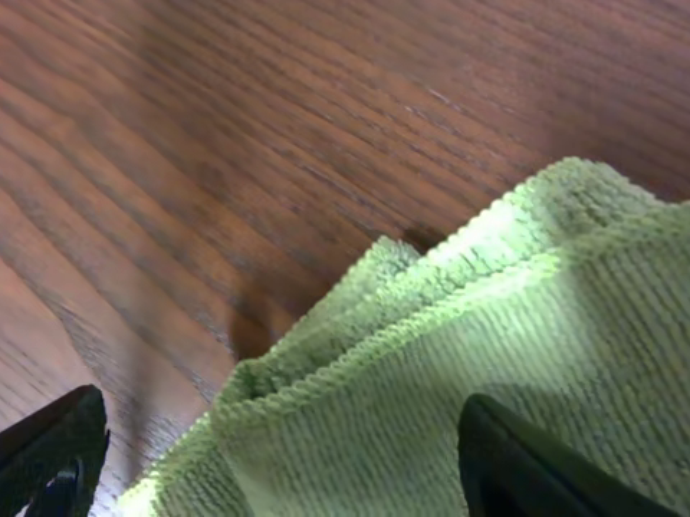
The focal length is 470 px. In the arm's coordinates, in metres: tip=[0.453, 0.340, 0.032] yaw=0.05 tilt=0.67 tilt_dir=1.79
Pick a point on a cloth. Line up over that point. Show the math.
Cloth: at (567, 310)
Spot straight below the gripper: (281, 425)
Offset right in the picture ≈ 0.057 m
Offset up in the picture ≈ 0.023 m
Picture right, in the arm's axes = (cos(yaw), sin(yaw)) = (cos(0.05), sin(0.05)) = (0.999, 0.050)
Picture up, in the arm's axes = (-sin(yaw), cos(yaw)) = (-0.050, 0.999)
Move = offset right · picture right + offset up · picture up = 0.057 · (0.999, 0.050) + 0.023 · (-0.050, 0.999) = (0.056, 0.026) m
Target = tip + move = (0.453, 0.340) + (0.056, 0.026) = (0.509, 0.366) m
Distance to move = √(0.056² + 0.026²) = 0.062 m
Lined up to begin with (within 0.02 m)? 0.062 ≥ 0.02, so no
